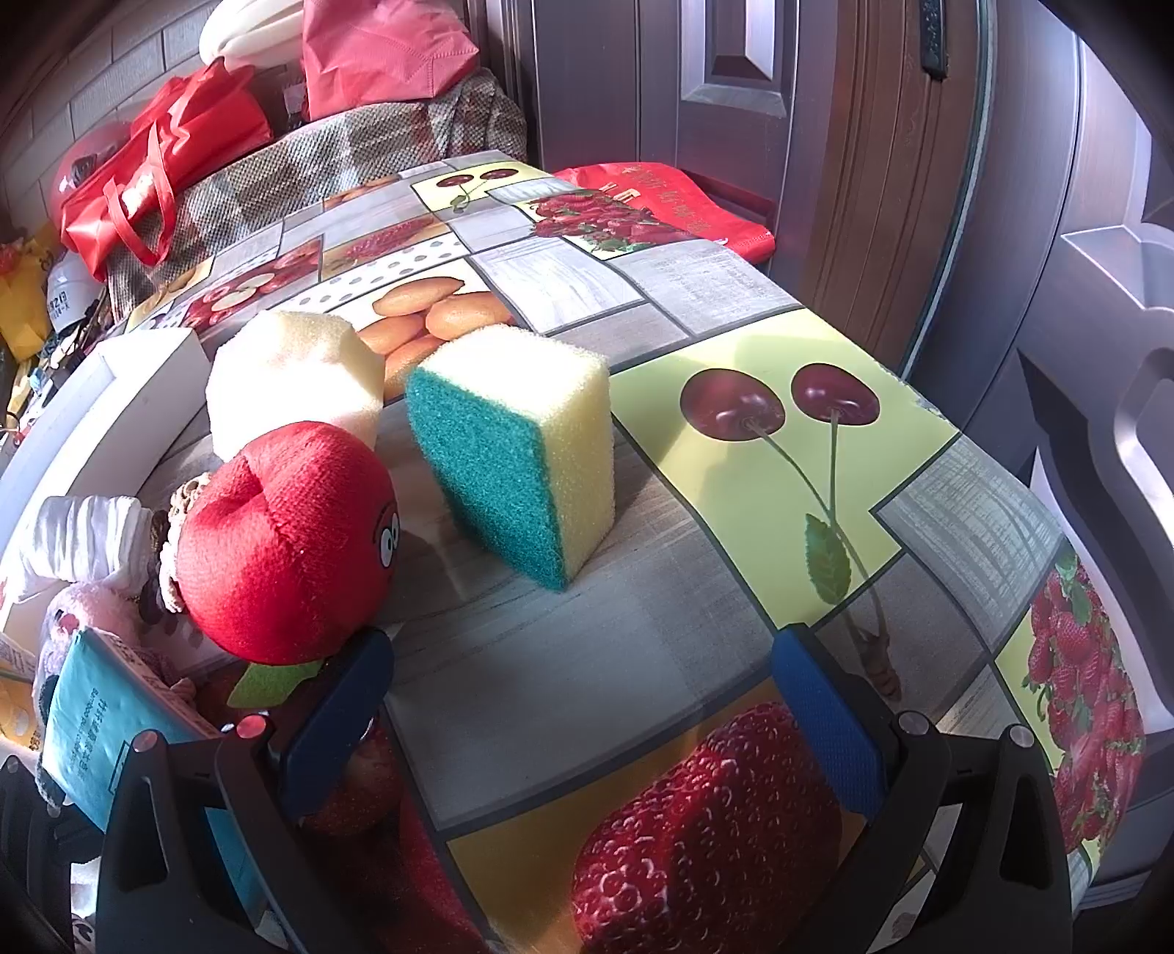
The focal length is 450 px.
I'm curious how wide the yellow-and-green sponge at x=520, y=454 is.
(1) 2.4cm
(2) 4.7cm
2
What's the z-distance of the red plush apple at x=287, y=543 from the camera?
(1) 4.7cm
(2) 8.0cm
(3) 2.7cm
2
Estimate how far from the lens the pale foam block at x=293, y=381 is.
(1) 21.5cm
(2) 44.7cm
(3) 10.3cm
3
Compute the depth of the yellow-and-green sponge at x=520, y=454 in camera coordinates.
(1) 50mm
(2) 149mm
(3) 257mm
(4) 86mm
4
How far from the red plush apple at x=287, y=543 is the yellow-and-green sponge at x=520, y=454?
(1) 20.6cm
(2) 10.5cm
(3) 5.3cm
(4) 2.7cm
3
